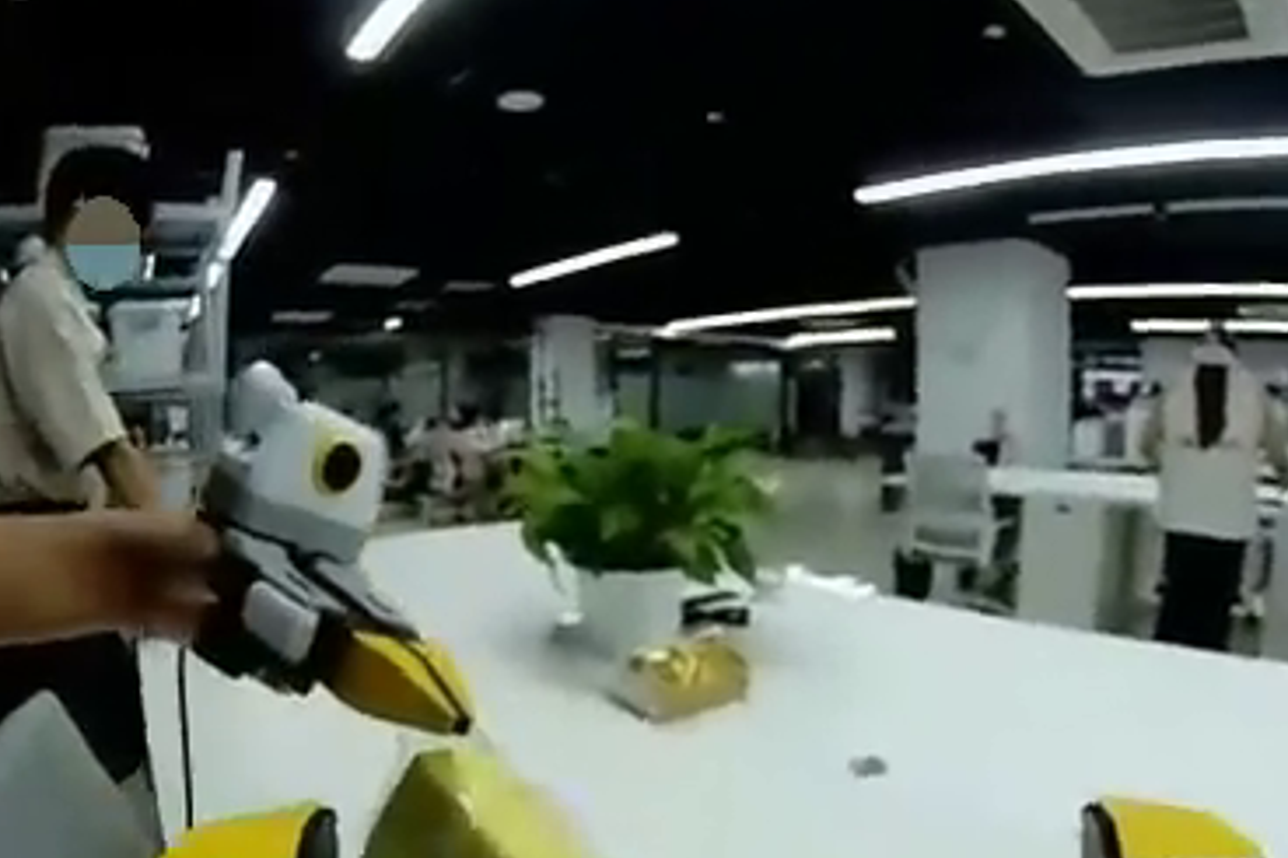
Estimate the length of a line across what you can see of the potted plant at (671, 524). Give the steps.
Physical size ≈ 31.3 cm
Opposite edges: (547, 560), (766, 497)
Apparent size = √((766 − 547)² + (560 − 497)²) = 228 px
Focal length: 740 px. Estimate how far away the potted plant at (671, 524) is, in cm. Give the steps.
Depth = focal length × physical size ÷ apparent size = 740 × 31.3 ÷ 228 = 101.6 cm
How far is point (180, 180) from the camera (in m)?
3.245
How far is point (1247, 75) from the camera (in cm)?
219.6
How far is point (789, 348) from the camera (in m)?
5.714
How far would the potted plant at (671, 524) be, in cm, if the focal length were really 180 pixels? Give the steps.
Depth = focal length × physical size ÷ apparent size = 180 × 31.3 ÷ 228 = 24.7 cm
